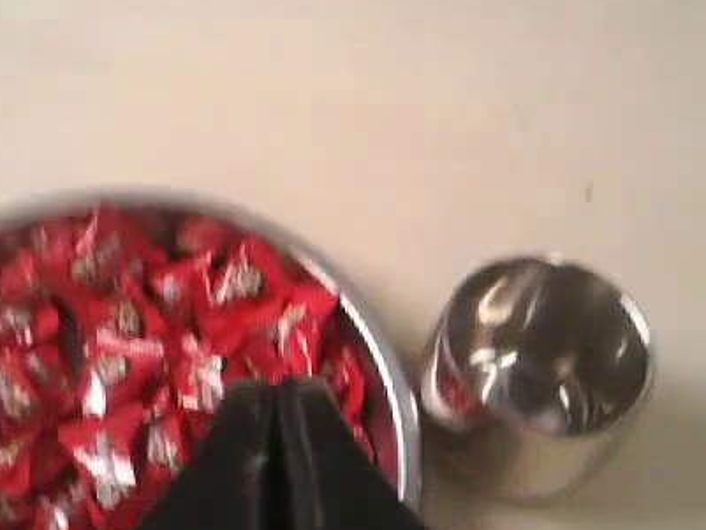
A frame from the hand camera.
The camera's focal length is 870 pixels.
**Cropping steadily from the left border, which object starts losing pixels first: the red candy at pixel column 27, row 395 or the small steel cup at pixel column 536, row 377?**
The red candy

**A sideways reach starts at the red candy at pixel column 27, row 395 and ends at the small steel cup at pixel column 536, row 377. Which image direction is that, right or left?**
Right

